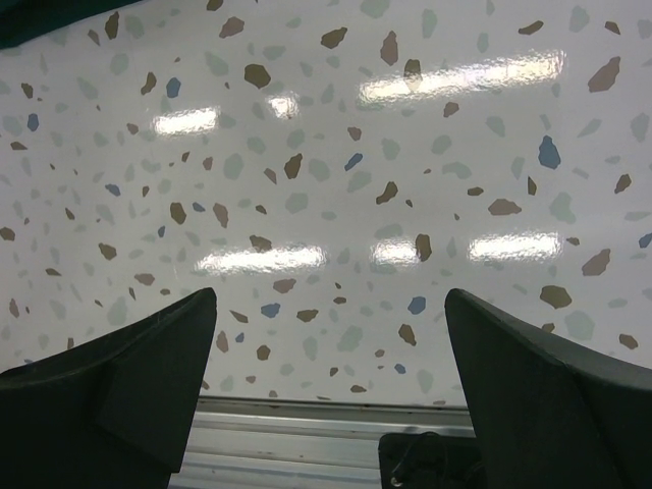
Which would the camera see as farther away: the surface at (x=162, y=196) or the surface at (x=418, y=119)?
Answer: The surface at (x=162, y=196)
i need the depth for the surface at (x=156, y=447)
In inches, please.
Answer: 4.0in
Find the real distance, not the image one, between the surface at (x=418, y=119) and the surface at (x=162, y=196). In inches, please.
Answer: 8.5in
